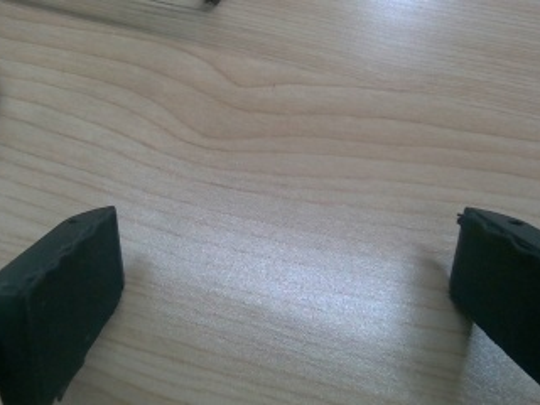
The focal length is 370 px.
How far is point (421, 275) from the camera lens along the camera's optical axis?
0.335 ft

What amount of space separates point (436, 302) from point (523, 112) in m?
0.08

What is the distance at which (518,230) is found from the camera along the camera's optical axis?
0.239 ft

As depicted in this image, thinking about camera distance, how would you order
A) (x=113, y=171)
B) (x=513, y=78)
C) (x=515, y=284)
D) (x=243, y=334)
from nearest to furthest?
(x=515, y=284)
(x=243, y=334)
(x=113, y=171)
(x=513, y=78)

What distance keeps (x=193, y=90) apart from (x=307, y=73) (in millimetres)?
42

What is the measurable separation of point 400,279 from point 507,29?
0.388 ft

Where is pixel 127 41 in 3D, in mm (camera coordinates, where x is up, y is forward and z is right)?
(63, 140, -56)

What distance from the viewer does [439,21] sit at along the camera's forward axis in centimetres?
15.1

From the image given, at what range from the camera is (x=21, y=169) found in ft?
0.37

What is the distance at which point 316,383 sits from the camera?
0.09 meters

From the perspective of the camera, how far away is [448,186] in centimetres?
11.5

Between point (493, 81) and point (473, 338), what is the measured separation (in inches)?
3.69

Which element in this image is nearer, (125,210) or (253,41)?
(125,210)

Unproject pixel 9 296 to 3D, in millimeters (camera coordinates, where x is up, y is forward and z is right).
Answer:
(-14, 52, -38)

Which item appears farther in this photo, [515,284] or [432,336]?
[432,336]

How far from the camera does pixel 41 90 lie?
0.419ft

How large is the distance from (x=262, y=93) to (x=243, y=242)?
2.22 inches

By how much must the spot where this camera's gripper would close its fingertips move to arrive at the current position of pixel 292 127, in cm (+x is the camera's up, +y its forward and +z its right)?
(3.2, 1.1, 0.4)

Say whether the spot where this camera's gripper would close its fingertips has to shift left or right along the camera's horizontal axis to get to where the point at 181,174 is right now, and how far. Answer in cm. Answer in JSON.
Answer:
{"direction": "left", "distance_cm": 3.2}

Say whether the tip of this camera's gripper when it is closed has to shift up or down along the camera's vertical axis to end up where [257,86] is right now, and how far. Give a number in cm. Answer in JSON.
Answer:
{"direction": "up", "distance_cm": 4.8}

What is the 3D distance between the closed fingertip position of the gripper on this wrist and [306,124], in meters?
0.04

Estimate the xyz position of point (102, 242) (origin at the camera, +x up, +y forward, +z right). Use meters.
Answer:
(-0.008, 0.075, -0.035)

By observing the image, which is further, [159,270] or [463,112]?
[463,112]

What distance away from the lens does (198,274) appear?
0.326 feet

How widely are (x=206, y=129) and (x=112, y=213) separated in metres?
0.05

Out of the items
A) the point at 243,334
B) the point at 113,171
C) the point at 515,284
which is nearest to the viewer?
the point at 515,284

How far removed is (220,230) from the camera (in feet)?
0.35
